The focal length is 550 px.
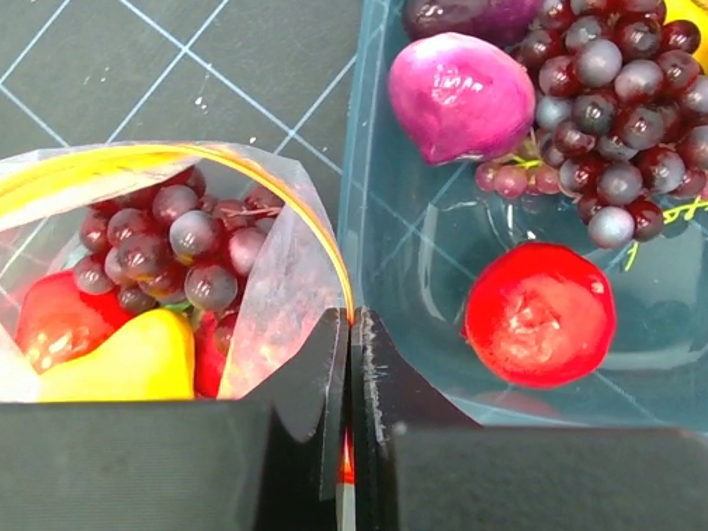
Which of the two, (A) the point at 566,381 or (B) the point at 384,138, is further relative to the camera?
(B) the point at 384,138

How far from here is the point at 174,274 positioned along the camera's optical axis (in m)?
0.239

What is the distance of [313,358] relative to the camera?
10.3 cm

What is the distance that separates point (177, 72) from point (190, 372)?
23.7 centimetres

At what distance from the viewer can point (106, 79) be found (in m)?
0.398

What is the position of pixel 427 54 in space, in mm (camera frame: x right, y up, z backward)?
(37, 105, -269)

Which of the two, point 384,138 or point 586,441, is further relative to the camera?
point 384,138

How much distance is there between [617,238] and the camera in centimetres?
25.7

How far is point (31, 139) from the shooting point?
0.403 metres

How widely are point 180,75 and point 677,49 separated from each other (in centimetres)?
31.0

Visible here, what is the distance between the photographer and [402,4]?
30.3 cm

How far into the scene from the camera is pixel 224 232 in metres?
0.231

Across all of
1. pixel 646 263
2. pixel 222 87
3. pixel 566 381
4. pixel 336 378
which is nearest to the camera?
pixel 336 378

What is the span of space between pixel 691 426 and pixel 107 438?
364 mm

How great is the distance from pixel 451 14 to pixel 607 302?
0.172 meters

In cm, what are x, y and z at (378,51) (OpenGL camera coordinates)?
(1.3, 11.4, -29.0)

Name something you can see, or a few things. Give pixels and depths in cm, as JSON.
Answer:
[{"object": "blue tray", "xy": [431, 246], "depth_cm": 34.9}]

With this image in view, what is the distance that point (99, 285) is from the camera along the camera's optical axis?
0.257 meters
